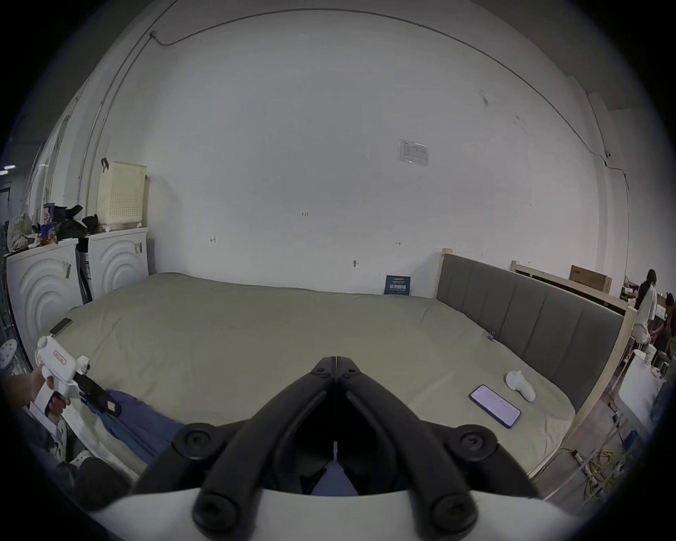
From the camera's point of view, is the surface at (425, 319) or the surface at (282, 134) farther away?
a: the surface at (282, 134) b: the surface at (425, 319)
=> a
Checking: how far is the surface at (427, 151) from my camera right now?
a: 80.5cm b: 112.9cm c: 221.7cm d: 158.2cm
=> b
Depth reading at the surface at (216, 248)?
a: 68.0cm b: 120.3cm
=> b
